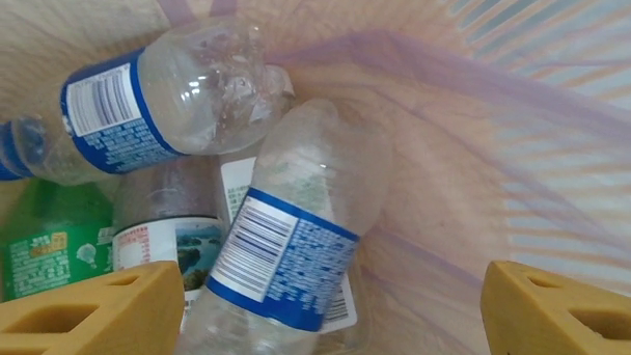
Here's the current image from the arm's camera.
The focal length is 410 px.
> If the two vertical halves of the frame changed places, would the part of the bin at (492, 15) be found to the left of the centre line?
yes
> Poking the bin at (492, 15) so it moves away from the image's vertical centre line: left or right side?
left
